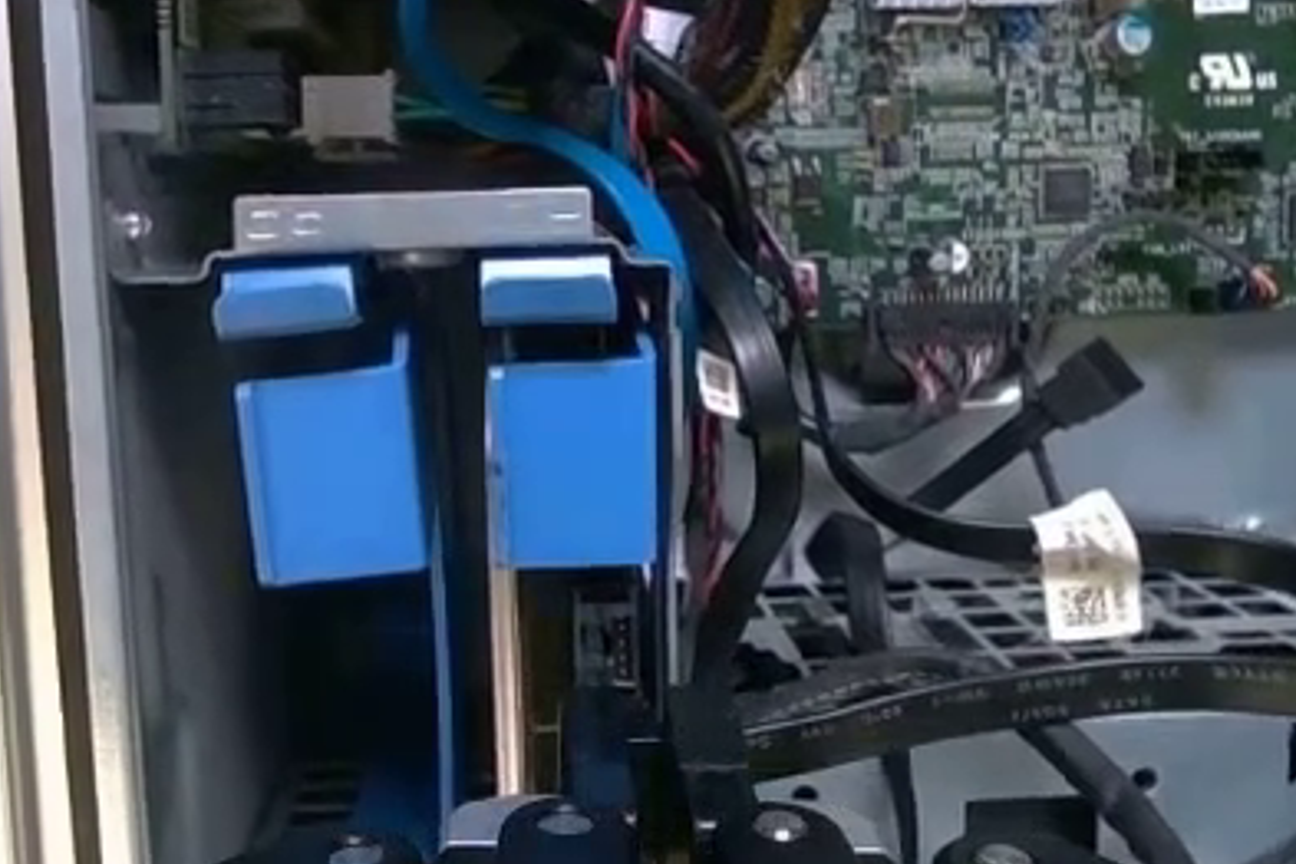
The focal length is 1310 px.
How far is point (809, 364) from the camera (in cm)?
29.7
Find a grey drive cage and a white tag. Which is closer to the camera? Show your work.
Grey drive cage: at (423, 222), depth ≈ 15.9 cm
White tag: at (1089, 558), depth ≈ 20.0 cm
Comparison: 15.9 < 20.0
Closer to the camera: grey drive cage
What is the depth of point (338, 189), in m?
0.211
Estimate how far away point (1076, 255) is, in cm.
28.8
